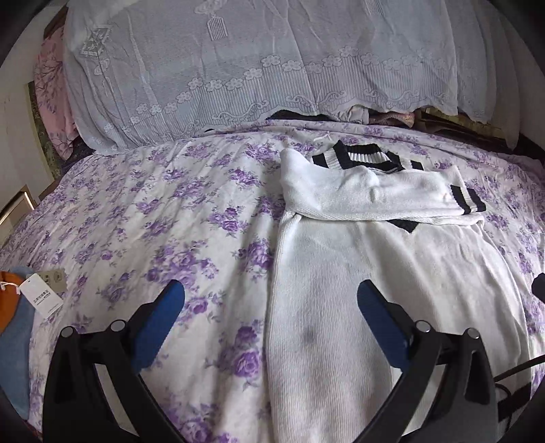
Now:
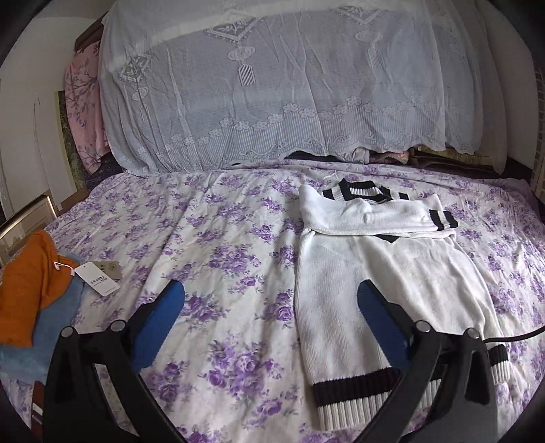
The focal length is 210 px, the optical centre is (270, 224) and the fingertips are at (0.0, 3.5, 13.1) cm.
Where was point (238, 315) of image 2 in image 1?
[180, 364]
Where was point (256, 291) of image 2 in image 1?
[209, 320]
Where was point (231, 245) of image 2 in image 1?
[179, 242]
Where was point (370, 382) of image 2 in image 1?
out of view
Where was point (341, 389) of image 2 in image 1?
out of view
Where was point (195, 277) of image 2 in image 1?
[129, 296]
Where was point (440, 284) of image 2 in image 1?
[476, 300]
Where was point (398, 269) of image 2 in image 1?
[424, 277]
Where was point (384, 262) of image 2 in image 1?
[403, 265]
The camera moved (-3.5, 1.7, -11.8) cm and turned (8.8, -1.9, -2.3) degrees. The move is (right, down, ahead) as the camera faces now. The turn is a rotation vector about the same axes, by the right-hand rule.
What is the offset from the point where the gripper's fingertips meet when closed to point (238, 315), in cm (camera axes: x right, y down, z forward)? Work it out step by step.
Match in image 1: (180, 364)
Lens distortion: too large to triangulate
Depth ~ 23.0 cm
Right of the camera ~ -3.8 cm
Down from the camera ~ 10.9 cm
Offset = (right, down, depth) - fingertips = (-3.8, 10.9, 23.0) - (0.0, 3.5, 13.1) = (-3.8, 7.4, 9.9) cm
Would closing now pinch that exact spot? no
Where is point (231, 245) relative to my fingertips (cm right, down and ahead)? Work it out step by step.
Match in image 1: (179, 242)
Lens distortion: too large to triangulate
Depth ~ 34.0 cm
Right of the camera = (x - centre x) * depth / focal length = (231 - 270) * 34.0 / 210 = -6.3 cm
Down from the camera = (y - centre y) * depth / focal length = (245 - 224) * 34.0 / 210 = 3.4 cm
Offset = (right, down, depth) - fingertips = (-6.3, 3.4, 34.0) - (0.0, 3.5, 13.1) = (-6.3, -0.1, 20.9) cm
Would closing now pinch that exact spot? no
